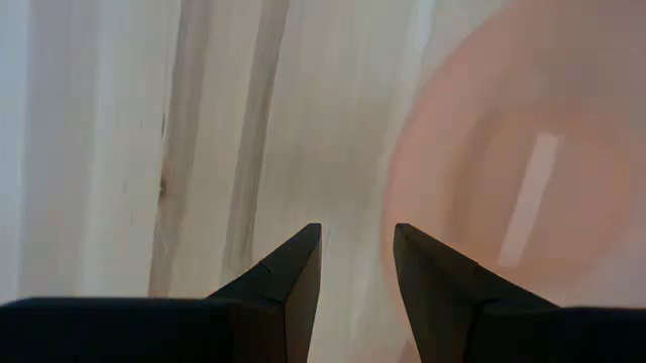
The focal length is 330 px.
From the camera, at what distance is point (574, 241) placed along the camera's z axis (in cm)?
18.0

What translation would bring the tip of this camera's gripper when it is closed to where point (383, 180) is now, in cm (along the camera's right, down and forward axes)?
(2.2, -2.1, 7.6)

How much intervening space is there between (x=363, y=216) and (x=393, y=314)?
63mm

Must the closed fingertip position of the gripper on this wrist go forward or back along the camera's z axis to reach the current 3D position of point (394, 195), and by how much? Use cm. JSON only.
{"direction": "forward", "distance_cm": 7.7}

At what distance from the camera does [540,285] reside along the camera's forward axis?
0.18 meters

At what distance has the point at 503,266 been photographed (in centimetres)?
18.5

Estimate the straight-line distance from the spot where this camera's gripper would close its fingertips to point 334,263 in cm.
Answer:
9.0

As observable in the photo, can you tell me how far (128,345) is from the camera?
0.116 ft

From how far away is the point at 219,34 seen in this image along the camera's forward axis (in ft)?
0.60

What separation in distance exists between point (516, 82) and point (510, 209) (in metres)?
0.07

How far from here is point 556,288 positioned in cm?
18.5

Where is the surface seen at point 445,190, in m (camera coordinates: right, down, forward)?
(0.067, 0.003, 0.183)

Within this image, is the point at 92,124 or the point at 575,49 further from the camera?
the point at 92,124

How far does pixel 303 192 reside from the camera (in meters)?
0.19

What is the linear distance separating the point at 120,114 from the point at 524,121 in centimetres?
22.9

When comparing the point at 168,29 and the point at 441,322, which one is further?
the point at 168,29

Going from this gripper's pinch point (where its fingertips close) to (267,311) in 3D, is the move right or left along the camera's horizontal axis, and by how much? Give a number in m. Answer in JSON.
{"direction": "left", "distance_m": 0.019}

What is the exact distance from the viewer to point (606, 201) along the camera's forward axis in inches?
6.85

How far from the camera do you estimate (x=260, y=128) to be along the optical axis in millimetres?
187

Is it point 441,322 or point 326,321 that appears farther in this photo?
point 326,321

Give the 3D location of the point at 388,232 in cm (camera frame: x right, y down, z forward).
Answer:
(3.6, 2.7, 18.9)

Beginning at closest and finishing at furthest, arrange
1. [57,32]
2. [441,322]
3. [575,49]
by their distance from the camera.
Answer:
[441,322] → [575,49] → [57,32]

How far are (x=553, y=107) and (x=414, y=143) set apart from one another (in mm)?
75

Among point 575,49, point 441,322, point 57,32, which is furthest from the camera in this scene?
point 57,32

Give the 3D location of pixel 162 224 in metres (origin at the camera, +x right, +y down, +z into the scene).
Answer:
(-0.101, 0.024, 0.200)

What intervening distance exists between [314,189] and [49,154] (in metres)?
0.17

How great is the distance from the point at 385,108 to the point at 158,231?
154mm
